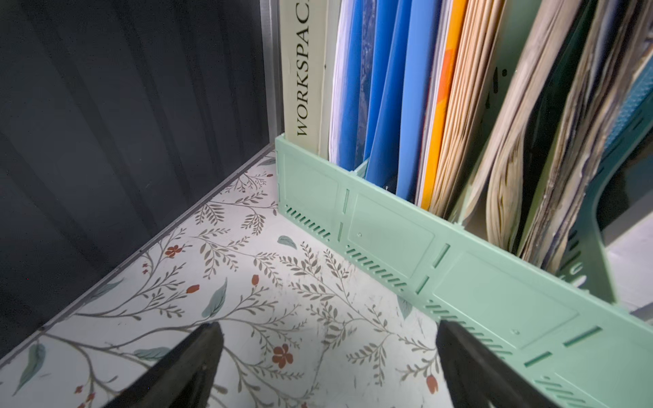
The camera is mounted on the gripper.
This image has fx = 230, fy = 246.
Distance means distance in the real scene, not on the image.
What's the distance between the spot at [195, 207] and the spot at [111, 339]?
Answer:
They're about 0.133 metres apart.
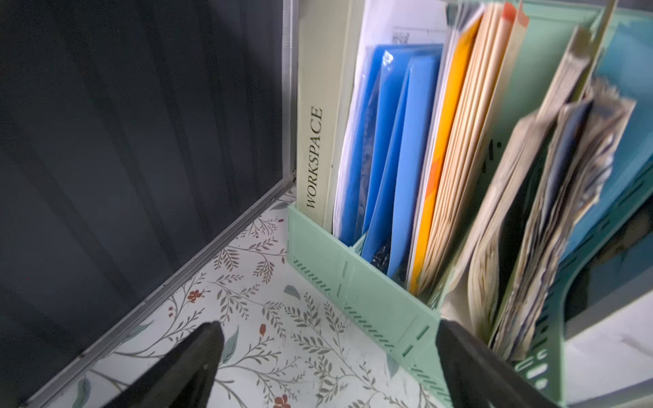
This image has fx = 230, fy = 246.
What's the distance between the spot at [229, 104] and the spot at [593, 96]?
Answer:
They're about 0.331 metres apart.
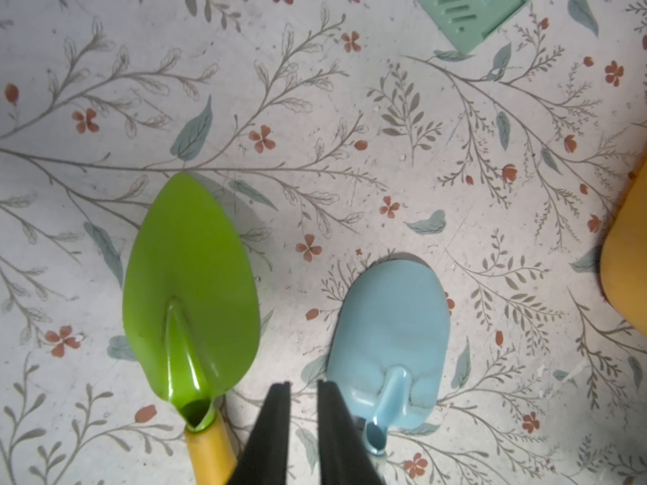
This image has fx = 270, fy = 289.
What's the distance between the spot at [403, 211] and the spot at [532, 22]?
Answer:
They're about 0.149 metres apart.
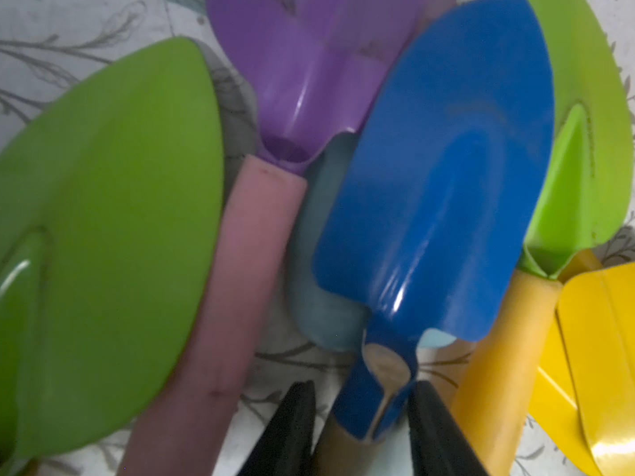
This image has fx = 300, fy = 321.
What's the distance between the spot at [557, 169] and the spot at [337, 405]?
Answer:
They're about 0.101 metres apart.
